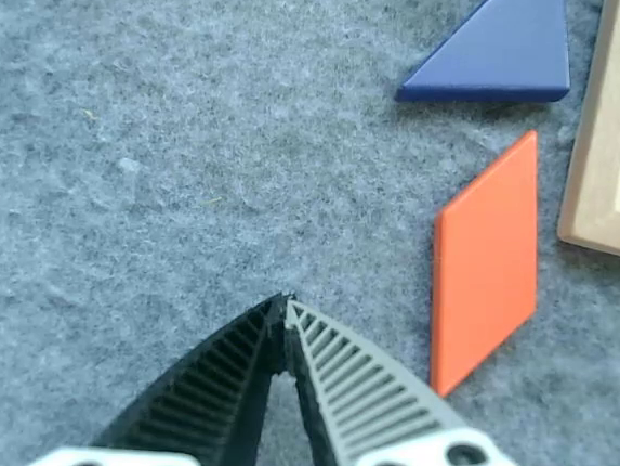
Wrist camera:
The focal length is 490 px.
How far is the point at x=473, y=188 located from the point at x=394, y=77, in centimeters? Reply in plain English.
Straight-line distance, the point at x=473, y=188 to the point at x=394, y=77: 3.9cm.
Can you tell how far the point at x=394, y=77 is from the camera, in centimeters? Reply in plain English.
The photo places the point at x=394, y=77 at a depth of 14.0cm.
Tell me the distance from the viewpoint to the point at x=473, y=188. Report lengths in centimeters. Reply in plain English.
In this image, the depth of the point at x=473, y=188 is roughly 12.9cm.
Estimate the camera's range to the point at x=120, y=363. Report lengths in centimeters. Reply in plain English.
From the viewpoint of this photo, the point at x=120, y=363 is 13.2cm away.
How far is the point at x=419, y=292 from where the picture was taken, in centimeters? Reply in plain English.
The point at x=419, y=292 is at a depth of 13.4cm.
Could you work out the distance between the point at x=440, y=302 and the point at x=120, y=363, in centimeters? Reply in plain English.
The distance of the point at x=440, y=302 from the point at x=120, y=363 is about 8.7cm.
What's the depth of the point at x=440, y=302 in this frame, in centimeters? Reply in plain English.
From the viewpoint of this photo, the point at x=440, y=302 is 12.6cm away.
